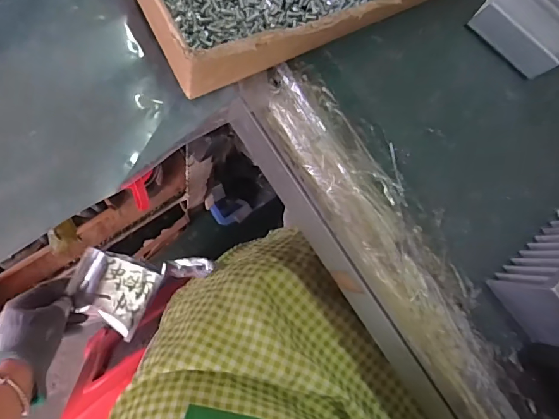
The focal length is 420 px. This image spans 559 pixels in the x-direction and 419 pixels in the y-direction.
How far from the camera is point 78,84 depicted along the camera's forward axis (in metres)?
0.238

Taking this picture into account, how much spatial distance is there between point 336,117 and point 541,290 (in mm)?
143

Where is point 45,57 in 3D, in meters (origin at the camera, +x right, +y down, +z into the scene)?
(-0.136, -0.089, 0.235)

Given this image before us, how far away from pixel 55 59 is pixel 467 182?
0.861ft

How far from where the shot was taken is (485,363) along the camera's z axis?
0.261m

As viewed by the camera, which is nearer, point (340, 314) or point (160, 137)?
point (160, 137)

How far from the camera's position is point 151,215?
63.3 cm

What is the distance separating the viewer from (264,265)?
1.309ft

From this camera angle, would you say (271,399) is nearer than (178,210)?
Yes

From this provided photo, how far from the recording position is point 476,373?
0.851 ft

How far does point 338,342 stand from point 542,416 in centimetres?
16.4

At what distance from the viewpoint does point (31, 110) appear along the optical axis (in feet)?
0.754

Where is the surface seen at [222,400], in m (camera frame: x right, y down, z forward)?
(-0.045, 0.150, 0.323)

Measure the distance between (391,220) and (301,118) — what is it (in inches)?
3.24

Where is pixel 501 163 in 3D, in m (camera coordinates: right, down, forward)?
(0.141, -0.029, 0.286)

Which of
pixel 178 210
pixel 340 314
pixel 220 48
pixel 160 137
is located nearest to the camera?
pixel 220 48

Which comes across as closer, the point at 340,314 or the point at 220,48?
the point at 220,48

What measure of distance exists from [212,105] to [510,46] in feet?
0.621

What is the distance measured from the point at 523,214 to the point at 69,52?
296 mm

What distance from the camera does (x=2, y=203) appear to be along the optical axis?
0.218 meters

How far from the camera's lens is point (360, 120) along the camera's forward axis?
10.52 inches

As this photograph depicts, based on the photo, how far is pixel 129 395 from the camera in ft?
1.100

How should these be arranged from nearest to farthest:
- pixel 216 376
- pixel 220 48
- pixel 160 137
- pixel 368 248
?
pixel 220 48, pixel 160 137, pixel 368 248, pixel 216 376
